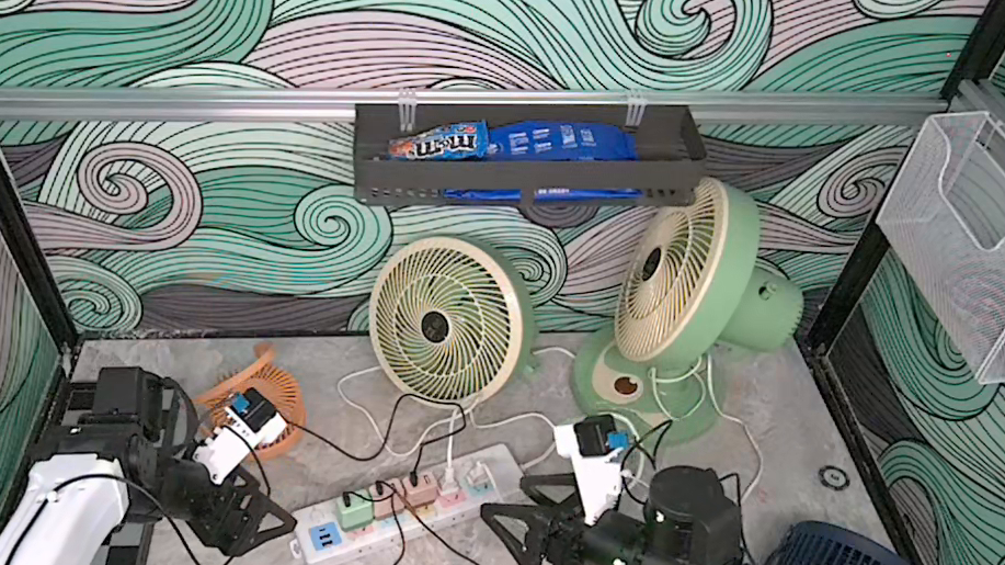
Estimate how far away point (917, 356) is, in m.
1.054
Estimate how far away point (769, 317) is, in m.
0.963
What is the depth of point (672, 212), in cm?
97.8
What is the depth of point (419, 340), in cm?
108.3
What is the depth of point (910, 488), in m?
1.068
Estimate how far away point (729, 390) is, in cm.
116.3
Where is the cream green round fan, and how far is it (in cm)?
(453, 320), 105.2 cm
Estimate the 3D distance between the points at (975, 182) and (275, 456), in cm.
92.5
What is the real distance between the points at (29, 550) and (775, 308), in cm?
85.2
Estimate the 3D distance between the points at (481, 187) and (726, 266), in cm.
28.3
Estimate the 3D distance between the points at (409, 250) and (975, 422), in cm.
72.3
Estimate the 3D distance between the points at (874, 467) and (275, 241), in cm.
91.8
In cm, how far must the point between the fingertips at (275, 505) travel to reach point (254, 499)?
9.1
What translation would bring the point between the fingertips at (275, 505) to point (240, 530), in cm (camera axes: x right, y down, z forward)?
-1.8, 1.1, -9.5
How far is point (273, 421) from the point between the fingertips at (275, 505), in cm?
12.0
